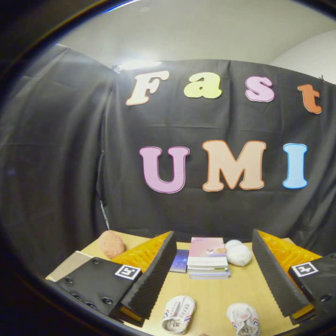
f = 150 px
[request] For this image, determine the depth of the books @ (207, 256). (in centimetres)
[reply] The camera is separated from the books @ (207, 256) by 51.4 cm.
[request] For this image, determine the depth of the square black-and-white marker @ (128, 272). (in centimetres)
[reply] The camera is separated from the square black-and-white marker @ (128, 272) by 7.2 cm.
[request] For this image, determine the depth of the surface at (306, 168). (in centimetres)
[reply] The camera is separated from the surface at (306, 168) by 64.9 cm.
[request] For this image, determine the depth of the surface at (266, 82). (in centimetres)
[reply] The camera is separated from the surface at (266, 82) by 71.4 cm.
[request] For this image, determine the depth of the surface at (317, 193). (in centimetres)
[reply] The camera is separated from the surface at (317, 193) by 60.4 cm.
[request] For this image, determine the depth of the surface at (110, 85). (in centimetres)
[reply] The camera is separated from the surface at (110, 85) by 103.1 cm.
